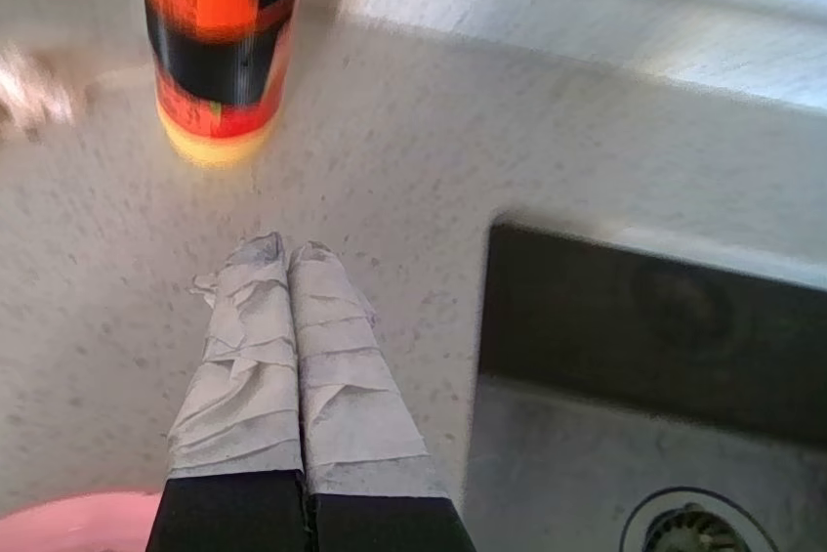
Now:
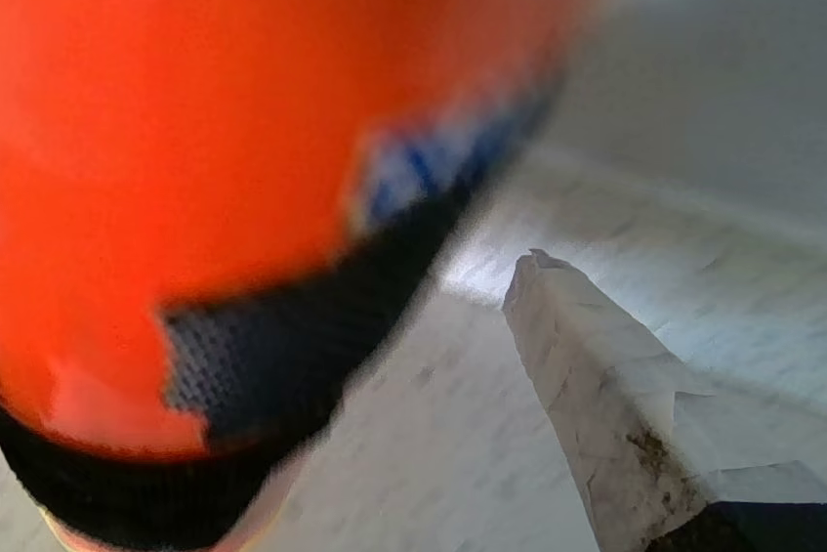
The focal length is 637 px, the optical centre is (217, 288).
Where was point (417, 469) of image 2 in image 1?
[345, 103]
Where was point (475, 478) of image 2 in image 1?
[375, 104]
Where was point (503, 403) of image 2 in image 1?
[388, 68]
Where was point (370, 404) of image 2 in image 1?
[318, 77]
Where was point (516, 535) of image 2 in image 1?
[397, 126]
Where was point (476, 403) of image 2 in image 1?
[374, 70]
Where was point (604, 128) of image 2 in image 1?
out of view
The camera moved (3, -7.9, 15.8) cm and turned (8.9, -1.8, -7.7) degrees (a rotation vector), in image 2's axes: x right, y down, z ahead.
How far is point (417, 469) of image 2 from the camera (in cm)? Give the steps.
Match in image 1: (345, 103)
Lens distortion: small
With the camera's turn undone = (345, 103) rotated by (-8.9, 1.8, 7.7) degrees = (378, 225)
Disparity in y = 225 - 469 = -244 px
Pixels from centre = 225 - 288 = -63 px
Depth = (focal length · move down - pixels from centre · move ahead) / disparity = (637 · (-7.9) - (-63) · 15.8) / (-244) = (-5032.3 - (-995.4)) / (-244) = -4036.9 / (-244) = 16.5 cm
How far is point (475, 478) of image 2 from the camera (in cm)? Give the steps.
Match in image 1: (375, 104)
Lens distortion: small
With the camera's turn undone = (375, 104) rotated by (-8.9, 1.8, 7.7) degrees = (408, 229)
Disparity in y = 229 - 478 = -249 px
Pixels from centre = 229 - 288 = -59 px
Depth = (focal length · move down - pixels from centre · move ahead) / disparity = (637 · (-7.9) - (-59) · 15.8) / (-249) = (-5032.3 - (-932.2)) / (-249) = -4100.1 / (-249) = 16.5 cm
